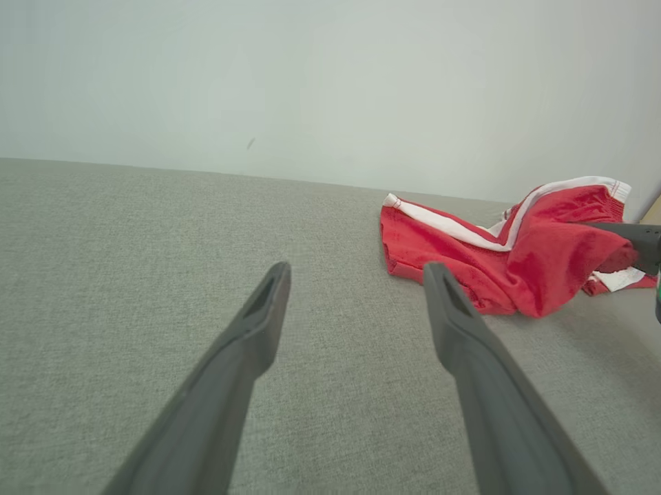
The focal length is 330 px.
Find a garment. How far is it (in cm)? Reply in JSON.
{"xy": [522, 263], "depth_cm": 30.9}
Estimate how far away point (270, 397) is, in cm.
19.4
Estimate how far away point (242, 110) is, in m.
0.493
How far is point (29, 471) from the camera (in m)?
0.137
